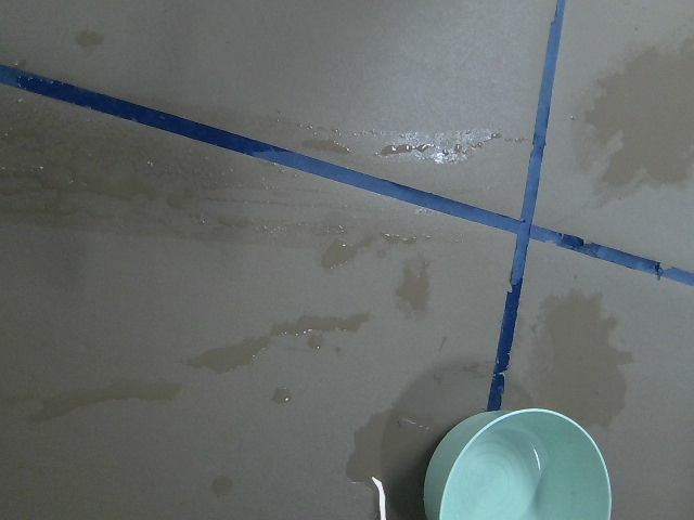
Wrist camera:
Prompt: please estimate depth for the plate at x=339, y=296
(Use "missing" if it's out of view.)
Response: missing

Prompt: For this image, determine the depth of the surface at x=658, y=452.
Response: 38.0 cm

